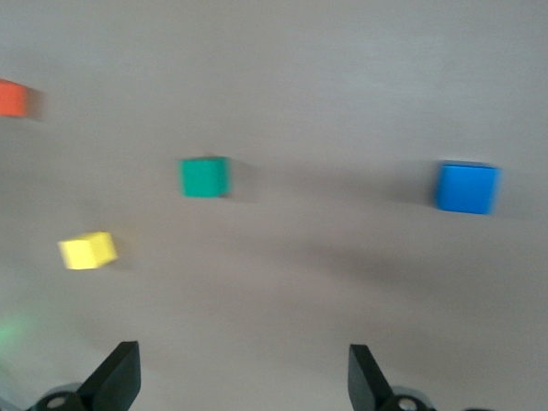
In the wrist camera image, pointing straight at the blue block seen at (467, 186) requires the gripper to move up.
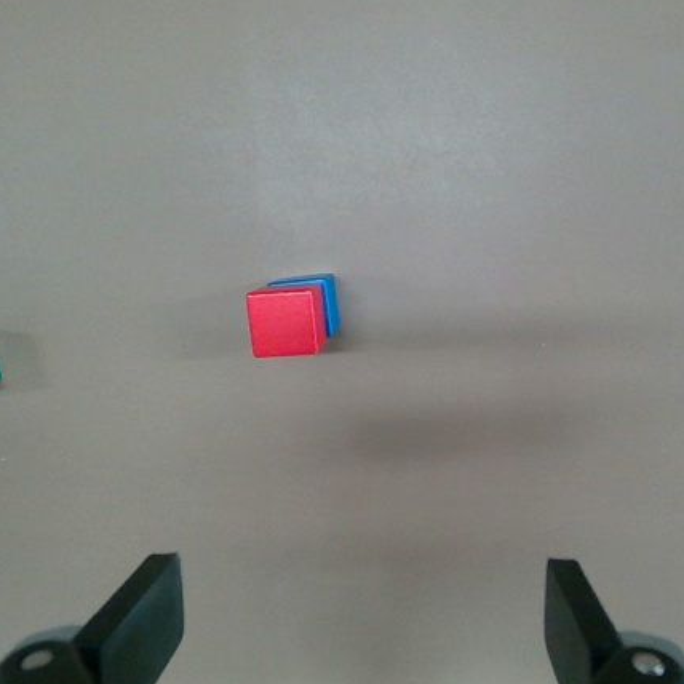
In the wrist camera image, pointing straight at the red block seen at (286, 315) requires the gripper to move up.
